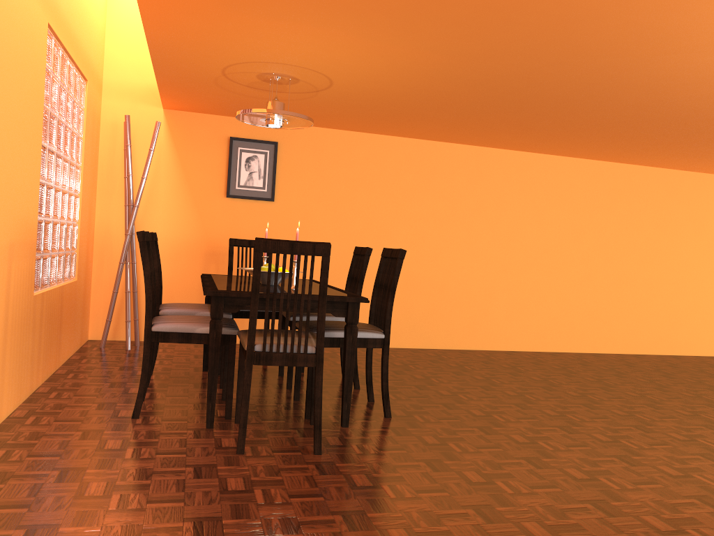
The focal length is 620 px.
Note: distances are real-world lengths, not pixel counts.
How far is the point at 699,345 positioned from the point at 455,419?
3991 millimetres

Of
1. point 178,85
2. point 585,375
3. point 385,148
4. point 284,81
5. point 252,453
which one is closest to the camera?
point 252,453

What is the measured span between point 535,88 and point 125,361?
2.88 meters

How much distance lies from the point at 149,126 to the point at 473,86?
7.99 ft

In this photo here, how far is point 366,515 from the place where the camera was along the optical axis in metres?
1.83

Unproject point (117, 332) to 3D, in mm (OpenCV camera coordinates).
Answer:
(-1751, 472, 4521)

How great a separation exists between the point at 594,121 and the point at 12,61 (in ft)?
10.8

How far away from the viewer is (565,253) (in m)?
5.43

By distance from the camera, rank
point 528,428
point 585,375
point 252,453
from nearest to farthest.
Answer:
point 252,453, point 528,428, point 585,375

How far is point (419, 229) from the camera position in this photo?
508 centimetres

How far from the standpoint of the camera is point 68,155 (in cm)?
349

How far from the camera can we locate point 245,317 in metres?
3.68

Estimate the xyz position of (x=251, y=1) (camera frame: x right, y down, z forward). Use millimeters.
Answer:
(-411, -1035, 2405)

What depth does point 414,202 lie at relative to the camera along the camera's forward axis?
5.06m

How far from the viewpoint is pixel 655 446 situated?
2748 millimetres

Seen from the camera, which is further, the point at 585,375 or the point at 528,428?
the point at 585,375

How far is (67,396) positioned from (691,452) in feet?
9.28

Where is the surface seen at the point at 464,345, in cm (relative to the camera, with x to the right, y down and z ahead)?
(91, 66, 523)

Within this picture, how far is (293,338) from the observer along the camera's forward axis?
2334 mm

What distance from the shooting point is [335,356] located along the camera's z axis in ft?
14.6

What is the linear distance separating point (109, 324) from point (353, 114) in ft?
7.23

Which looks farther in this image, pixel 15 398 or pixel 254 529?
pixel 15 398

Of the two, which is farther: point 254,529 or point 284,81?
point 284,81
